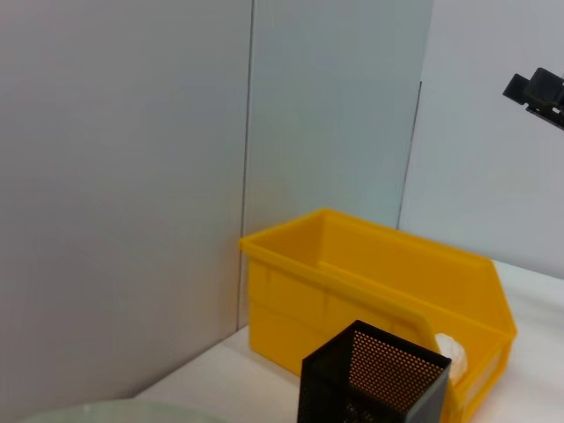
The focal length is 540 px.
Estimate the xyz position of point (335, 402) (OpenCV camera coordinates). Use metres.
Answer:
(0.036, 0.115, 0.331)

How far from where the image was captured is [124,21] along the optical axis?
361mm

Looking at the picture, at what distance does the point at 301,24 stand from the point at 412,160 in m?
0.41

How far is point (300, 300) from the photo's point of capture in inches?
18.19

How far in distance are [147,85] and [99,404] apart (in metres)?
0.23

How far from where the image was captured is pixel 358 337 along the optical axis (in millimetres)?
393

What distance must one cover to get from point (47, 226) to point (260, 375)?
245 millimetres

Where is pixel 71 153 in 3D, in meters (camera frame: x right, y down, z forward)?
(-0.133, -0.040, 0.352)

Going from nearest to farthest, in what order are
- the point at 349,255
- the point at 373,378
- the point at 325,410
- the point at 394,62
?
the point at 325,410, the point at 373,378, the point at 349,255, the point at 394,62

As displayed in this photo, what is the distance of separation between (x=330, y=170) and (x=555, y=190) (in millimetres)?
342

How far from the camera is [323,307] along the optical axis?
1.469 ft

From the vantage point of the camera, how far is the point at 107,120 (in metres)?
0.37

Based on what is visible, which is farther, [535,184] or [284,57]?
[535,184]

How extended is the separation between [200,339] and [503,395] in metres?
0.29

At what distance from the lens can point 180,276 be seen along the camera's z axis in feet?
1.54

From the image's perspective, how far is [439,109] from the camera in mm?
823

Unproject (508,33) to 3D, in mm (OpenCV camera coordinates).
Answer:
(317, -247, 742)

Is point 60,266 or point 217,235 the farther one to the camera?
point 217,235

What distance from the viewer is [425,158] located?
0.86 meters

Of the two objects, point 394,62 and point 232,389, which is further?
point 394,62

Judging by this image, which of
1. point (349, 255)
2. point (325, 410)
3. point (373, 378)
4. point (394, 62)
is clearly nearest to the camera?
point (325, 410)

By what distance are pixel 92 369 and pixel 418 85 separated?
622 mm

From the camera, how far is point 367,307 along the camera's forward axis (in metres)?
0.42
